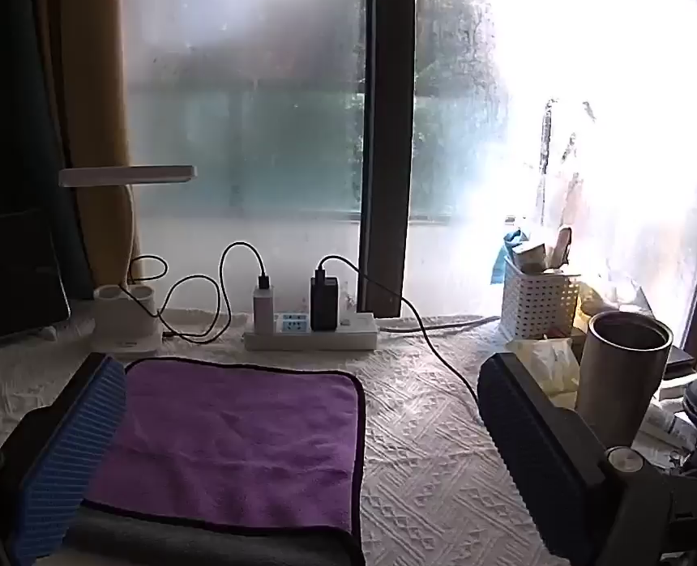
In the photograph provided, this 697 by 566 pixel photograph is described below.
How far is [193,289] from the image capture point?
0.908 metres

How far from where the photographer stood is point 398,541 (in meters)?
0.386

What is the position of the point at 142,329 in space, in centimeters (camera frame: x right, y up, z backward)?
(-29.2, -7.3, -67.0)

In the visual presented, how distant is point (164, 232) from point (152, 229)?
24 millimetres

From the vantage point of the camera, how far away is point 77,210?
679 mm

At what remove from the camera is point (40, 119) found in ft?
1.934

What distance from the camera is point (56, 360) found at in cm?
59.1

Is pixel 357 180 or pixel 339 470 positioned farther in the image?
pixel 357 180

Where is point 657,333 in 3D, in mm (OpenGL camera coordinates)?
(306, -59, -425)

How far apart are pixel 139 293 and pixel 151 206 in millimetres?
235

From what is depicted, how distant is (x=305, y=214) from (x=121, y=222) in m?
0.326

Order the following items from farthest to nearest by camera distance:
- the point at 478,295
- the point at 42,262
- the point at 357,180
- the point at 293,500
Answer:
the point at 478,295 > the point at 357,180 > the point at 42,262 > the point at 293,500

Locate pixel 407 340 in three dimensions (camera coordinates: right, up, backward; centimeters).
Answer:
(8.7, -8.6, -73.7)

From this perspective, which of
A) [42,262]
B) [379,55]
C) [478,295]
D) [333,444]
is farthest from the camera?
[478,295]

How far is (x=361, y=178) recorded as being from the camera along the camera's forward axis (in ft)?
2.831

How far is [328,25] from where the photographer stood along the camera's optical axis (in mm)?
757

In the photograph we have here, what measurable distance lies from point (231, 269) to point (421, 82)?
0.477 meters

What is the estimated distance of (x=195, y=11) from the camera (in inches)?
28.52

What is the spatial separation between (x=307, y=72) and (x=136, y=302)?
0.467 meters

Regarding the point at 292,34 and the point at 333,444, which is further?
the point at 292,34

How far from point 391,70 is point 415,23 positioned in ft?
0.309

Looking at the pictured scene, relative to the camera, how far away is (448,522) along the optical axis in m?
0.405

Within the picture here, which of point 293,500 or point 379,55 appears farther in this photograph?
point 379,55
